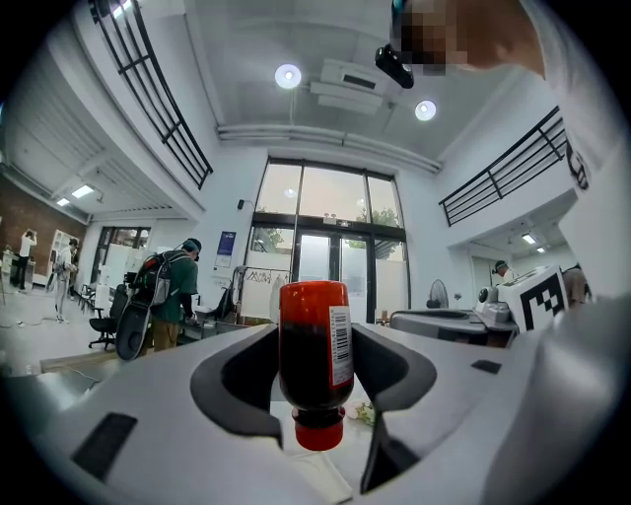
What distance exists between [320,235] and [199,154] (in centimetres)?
315.9

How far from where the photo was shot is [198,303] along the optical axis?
6.955 feet

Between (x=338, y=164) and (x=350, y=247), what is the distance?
2.430m

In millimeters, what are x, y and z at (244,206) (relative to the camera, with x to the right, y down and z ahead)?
(-1392, -919, 2794)

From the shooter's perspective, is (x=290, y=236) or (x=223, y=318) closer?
(x=223, y=318)

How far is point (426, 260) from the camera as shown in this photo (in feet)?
9.395

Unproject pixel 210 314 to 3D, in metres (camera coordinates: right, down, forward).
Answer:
(-1.628, 0.994, 2.000)

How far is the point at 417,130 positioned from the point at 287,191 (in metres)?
4.224

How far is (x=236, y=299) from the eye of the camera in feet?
7.531

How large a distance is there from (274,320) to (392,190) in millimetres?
4310

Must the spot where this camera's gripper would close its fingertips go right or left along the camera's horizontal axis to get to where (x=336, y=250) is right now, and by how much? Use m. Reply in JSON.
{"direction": "right", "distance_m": 0.492}

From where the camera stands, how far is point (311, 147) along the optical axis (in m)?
3.400

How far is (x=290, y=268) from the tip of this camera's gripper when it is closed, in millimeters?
2792

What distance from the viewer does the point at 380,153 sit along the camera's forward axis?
136.99 inches

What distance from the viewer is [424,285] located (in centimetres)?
269.7

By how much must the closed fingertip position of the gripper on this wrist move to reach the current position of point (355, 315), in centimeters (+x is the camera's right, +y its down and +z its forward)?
(84.1, 120.9, 266.4)

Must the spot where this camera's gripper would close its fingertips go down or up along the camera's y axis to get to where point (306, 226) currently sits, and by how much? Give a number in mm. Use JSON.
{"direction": "up", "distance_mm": 591}

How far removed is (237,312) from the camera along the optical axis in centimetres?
224.5

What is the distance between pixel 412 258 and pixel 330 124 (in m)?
4.201

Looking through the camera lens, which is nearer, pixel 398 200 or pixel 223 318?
pixel 223 318

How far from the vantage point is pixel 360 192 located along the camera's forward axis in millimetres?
3585

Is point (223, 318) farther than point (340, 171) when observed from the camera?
No

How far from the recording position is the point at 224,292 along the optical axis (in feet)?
7.448

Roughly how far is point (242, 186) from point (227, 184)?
36.3 cm

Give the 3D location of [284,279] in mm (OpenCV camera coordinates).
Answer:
(-486, 477, 2504)
